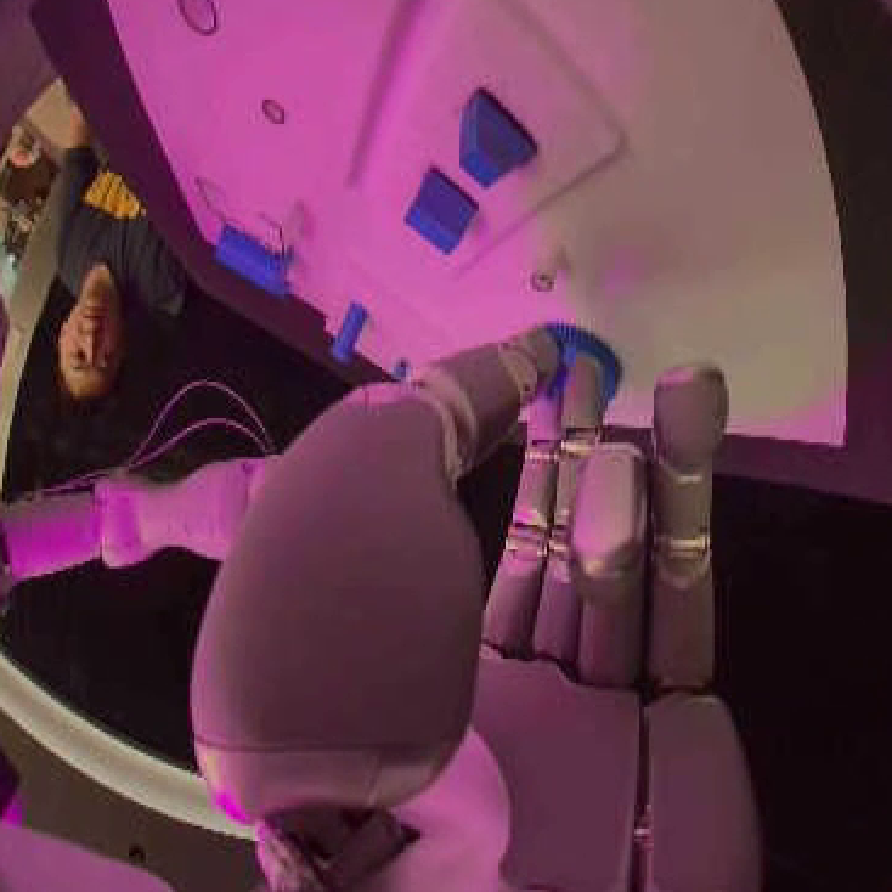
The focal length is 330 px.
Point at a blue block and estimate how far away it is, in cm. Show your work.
Pixel: (441, 210)
Edge pixels: (419, 195), (466, 230)
Span in pixels = √((466 - 419)² + (230 - 195)²) = 59 px
True span ≈ 2.0 cm
Distance from the camera = focal length × true span / span in pixels = 330 × 2.0 / 59 = 11.2 cm
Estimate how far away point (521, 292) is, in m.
0.15
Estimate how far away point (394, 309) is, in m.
0.23
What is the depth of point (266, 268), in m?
0.21
